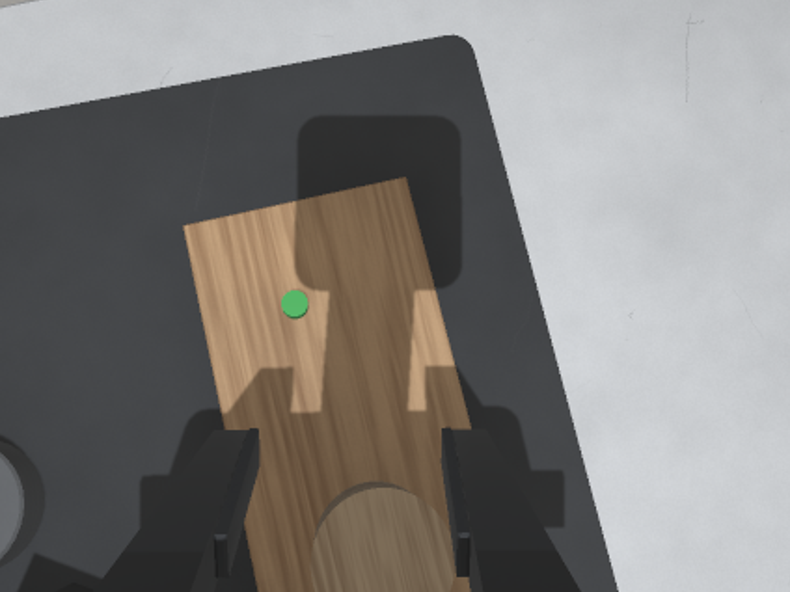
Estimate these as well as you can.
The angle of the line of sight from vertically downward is 10°.
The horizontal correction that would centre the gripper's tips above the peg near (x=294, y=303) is 4.8 centimeters.
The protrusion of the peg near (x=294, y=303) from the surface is 0.6 centimeters.
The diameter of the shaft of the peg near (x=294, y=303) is 0.9 centimeters.
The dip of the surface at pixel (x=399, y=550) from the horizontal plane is 0°.
